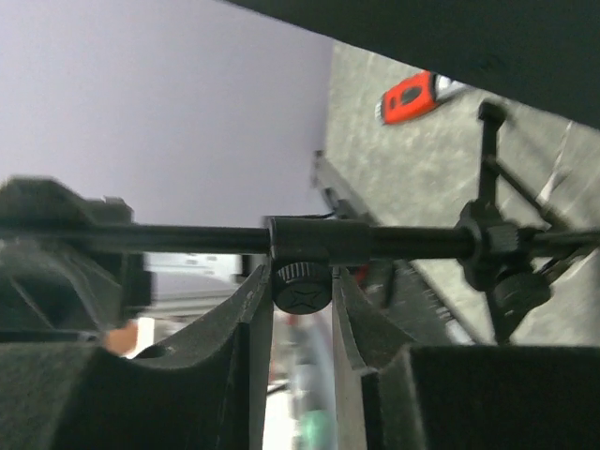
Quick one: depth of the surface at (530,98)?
8.6 centimetres
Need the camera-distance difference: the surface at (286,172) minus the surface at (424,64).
67.0 centimetres
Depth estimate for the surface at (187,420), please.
5.6 centimetres
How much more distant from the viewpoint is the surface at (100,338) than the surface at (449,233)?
2.6 centimetres
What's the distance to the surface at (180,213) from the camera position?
75.2 centimetres
